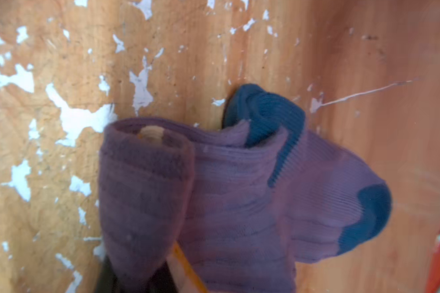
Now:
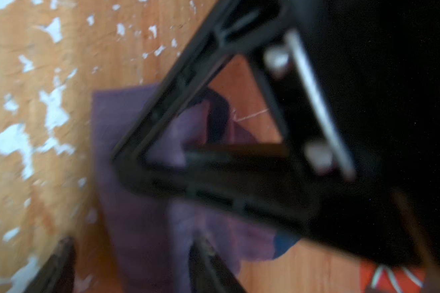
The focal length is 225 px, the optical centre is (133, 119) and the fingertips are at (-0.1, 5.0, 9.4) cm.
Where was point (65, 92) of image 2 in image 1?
[151, 73]
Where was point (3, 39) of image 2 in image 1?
[99, 18]
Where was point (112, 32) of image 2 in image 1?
[201, 5]
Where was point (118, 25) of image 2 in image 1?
out of view
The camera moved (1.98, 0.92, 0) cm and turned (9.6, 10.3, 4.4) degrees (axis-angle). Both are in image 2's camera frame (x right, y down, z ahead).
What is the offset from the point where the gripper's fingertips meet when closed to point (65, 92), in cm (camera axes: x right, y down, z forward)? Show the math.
Same point in image 1: (151, 73)
Lens distortion: small
With the camera's turn undone = (151, 73) rotated by (-9.6, -10.3, -4.4) degrees = (108, 112)
Parallax in x = 108 - 65 = 43 px
Pixels from centre = 108 - 133 = -25 px
Depth = (focal length * move right - pixels from centre * move ahead) / parallax = (225 * 1.98 - (-25) * 0) / 43 = (445.5 - 0) / 43 = 445.5 / 43 = 10.4 cm
Right of the camera = (x - centre x) * depth / focal length = (65 - 133) * 10.4 / 225 = -3.1 cm
Down from the camera = (y - centre y) * depth / focal length = (92 - 119) * 10.4 / 225 = -1.2 cm
From the fingertips = (right, down, depth) - fingertips = (-3.1, -1.2, 10.4) - (-0.1, 5.0, 9.4) = (-3.0, -6.2, 1.0) cm
Between the fingers? no
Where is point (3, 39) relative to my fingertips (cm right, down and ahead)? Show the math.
Same point in image 1: (99, 18)
Lens distortion: small
With the camera's turn undone = (99, 18) rotated by (-9.6, -10.3, -4.4) degrees = (53, 61)
Parallax in x = 53 - 3 = 50 px
Pixels from centre = 53 - 133 = -80 px
Depth = (focal length * move right - pixels from centre * move ahead) / parallax = (225 * 1.98 - (-80) * 0) / 50 = (445.5 - 0) / 50 = 445.5 / 50 = 8.9 cm
Right of the camera ~ -5.2 cm
Down from the camera ~ -3.0 cm
From the fingertips = (right, down, depth) - fingertips = (-5.2, -3.0, 8.9) - (-0.1, 5.0, 9.4) = (-5.1, -8.0, -0.5) cm
Between the fingers? no
